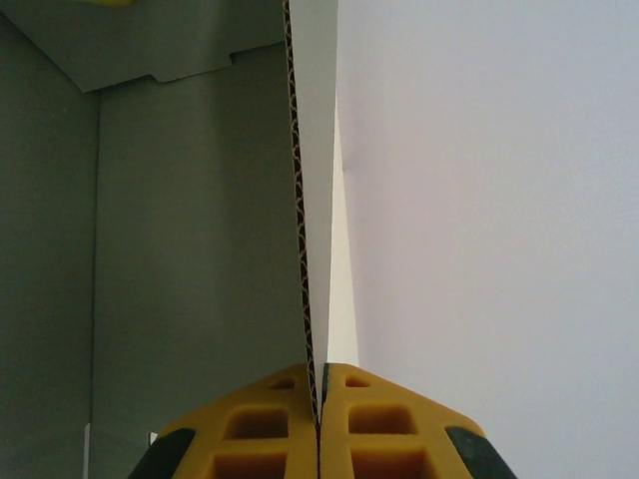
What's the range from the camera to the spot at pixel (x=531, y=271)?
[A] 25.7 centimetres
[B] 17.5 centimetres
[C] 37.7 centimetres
C
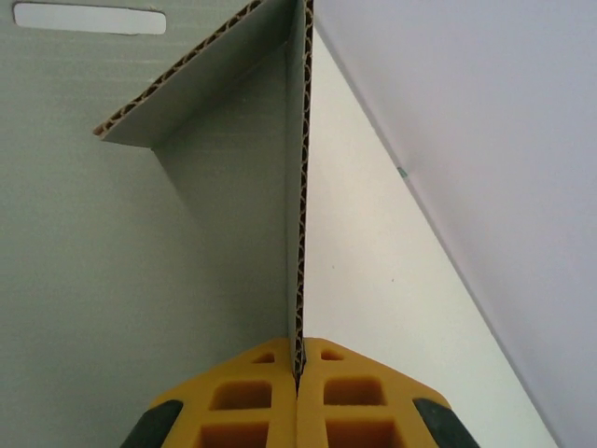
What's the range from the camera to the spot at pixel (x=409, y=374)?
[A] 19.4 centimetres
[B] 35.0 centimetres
B
